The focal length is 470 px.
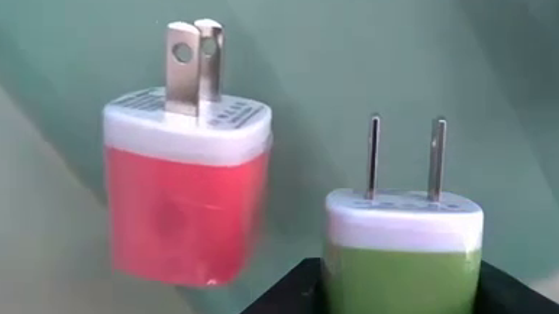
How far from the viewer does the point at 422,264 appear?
77 millimetres

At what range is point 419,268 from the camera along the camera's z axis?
0.08m

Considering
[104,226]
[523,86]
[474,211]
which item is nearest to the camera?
[474,211]

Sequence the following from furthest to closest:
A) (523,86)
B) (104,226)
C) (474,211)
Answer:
1. (104,226)
2. (523,86)
3. (474,211)

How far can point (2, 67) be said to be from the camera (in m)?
0.12

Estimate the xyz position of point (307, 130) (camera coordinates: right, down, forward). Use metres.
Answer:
(0.007, -0.006, 0.116)

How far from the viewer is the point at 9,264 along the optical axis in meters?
0.14

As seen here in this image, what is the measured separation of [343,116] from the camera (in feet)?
0.37

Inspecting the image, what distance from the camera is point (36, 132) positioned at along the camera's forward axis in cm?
12.6

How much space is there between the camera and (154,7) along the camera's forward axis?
11.2cm

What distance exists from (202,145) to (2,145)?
0.07 m

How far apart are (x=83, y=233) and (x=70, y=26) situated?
0.174ft

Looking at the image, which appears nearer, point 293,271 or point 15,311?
point 293,271

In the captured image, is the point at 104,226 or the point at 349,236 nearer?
the point at 349,236

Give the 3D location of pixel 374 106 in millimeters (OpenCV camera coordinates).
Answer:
(23, -12, 112)

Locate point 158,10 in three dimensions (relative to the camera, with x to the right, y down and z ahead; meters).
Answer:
(-0.026, -0.032, 0.112)

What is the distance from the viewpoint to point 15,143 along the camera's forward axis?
0.13 meters

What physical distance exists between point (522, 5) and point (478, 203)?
49 mm

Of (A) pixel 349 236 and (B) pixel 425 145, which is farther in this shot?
(B) pixel 425 145

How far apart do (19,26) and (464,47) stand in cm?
10.1

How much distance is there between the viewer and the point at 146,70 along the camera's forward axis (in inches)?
4.62

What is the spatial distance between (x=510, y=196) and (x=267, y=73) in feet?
0.23
